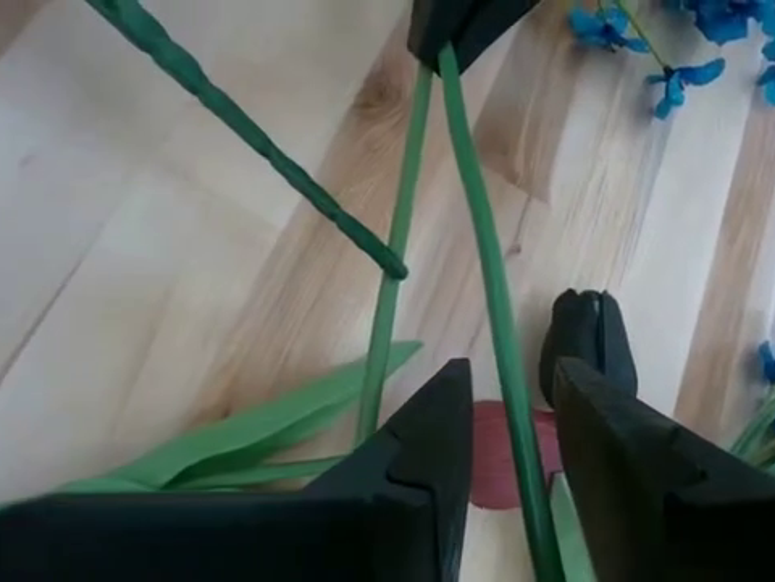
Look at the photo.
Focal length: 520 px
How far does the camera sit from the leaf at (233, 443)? Approx. 149 millimeters
